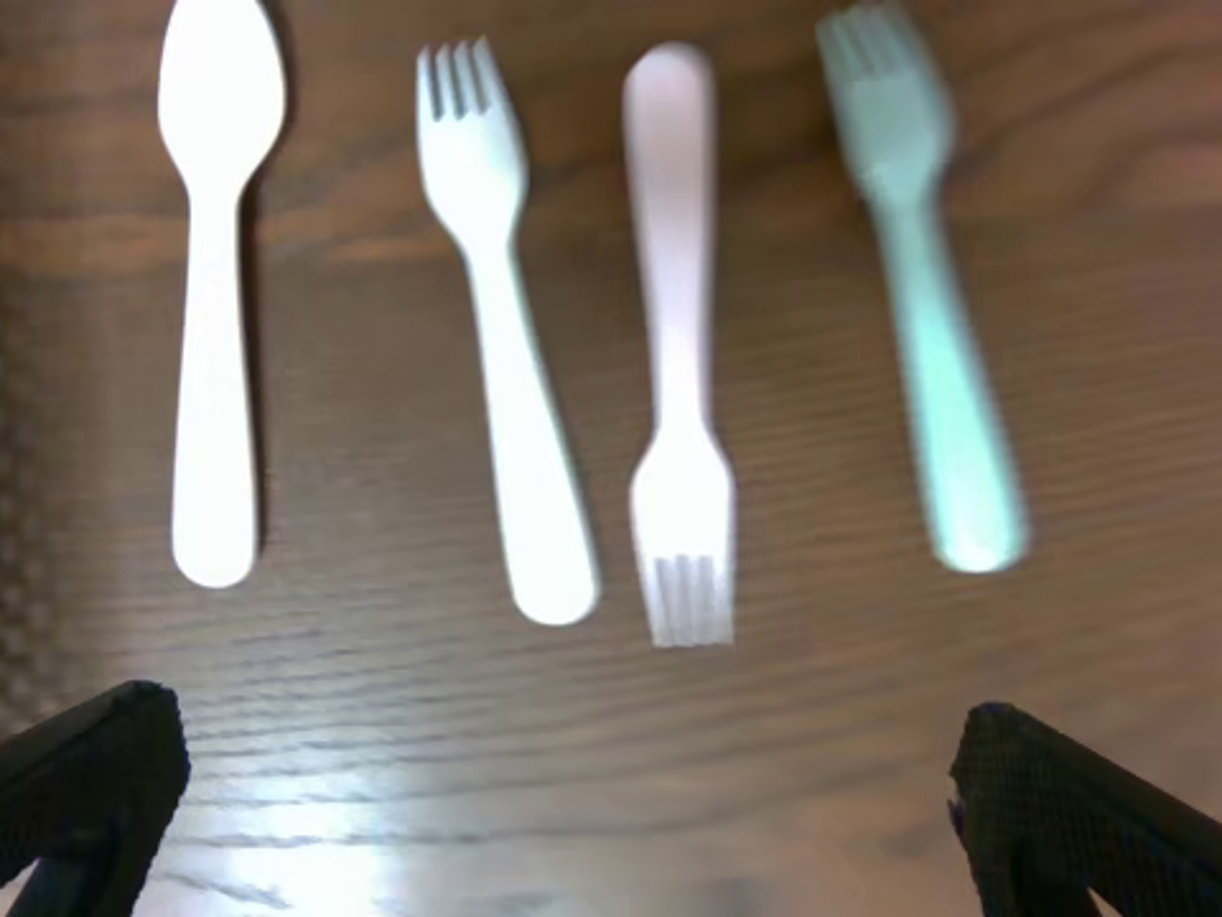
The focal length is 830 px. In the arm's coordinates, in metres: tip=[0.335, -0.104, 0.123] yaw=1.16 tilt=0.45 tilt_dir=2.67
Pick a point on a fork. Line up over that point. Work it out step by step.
Fork: pixel (889, 103)
Where the gripper would land: (551, 589)
Gap right in the picture ≈ 0.090 m
Gap up in the picture ≈ 0.132 m
Picture right, in the arm's axes = (cos(yaw), sin(yaw)) = (cos(1.16), sin(1.16)) = (0.399, 0.917)
Picture up, in the arm's axes = (-sin(yaw), cos(yaw)) = (-0.917, 0.399)
Move = gap right × picture right + gap up × picture up = 0.090 × (0.399, 0.917) + 0.132 × (-0.917, 0.399) = (-0.085, 0.135) m
New position = tip + move = (0.335, -0.104) + (-0.085, 0.135) = (0.250, 0.031) m
Length of the move = √((-0.085)² + 0.135²) = 0.160 m
Lined up before the move (within 0.02 m)? 0.160 ≥ 0.02, so no
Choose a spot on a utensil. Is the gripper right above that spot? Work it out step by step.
Utensil: pixel (681, 482)
Where the gripper would land: (551, 589)
Gap right in the picture ≈ 0.035 m
Gap up in the picture ≈ 0.030 m
Picture right, in the arm's axes = (cos(yaw), sin(yaw)) = (cos(1.16), sin(1.16)) = (0.399, 0.917)
Picture up, in the arm's axes = (-sin(yaw), cos(yaw)) = (-0.917, 0.399)
Move = gap right × picture right + gap up × picture up = 0.035 × (0.399, 0.917) + 0.030 × (-0.917, 0.399) = (-0.014, 0.044) m
New position = tip + move = (0.335, -0.104) + (-0.014, 0.044) = (0.321, -0.060) m
Length of the move = √((-0.014)² + 0.044²) = 0.046 m
Lined up (within 0.02 m)? 0.046 ≥ 0.02, so no
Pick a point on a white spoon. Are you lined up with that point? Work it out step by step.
White spoon: pixel (222, 92)
Where the gripper would land: (551, 589)
Gap right in the picture ≈ -0.089 m
Gap up in the picture ≈ 0.134 m
Picture right, in the arm's axes = (cos(yaw), sin(yaw)) = (cos(1.16), sin(1.16)) = (0.399, 0.917)
Picture up, in the arm's axes = (-sin(yaw), cos(yaw)) = (-0.917, 0.399)
Move = gap right × picture right + gap up × picture up = -0.089 × (0.399, 0.917) + 0.134 × (-0.917, 0.399) = (-0.158, -0.028) m
New position = tip + move = (0.335, -0.104) + (-0.158, -0.028) = (0.177, -0.132) m
Length of the move = √((-0.158)² + (-0.028)²) = 0.160 m
Lined up (within 0.02 m)? 0.160 ≥ 0.02, so no
